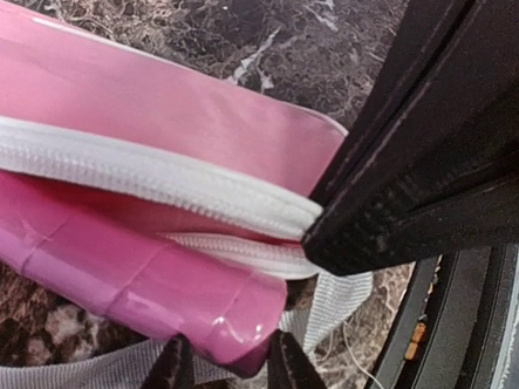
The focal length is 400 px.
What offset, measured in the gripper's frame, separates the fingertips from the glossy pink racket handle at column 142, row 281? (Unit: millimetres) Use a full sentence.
The displacement from the fingertips to the glossy pink racket handle in the end-effector frame is 21mm left, 18mm up and 6mm forward.
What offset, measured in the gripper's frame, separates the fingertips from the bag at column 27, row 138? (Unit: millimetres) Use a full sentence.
The displacement from the fingertips to the bag in the end-effector frame is 41mm left, 57mm up and 5mm forward.
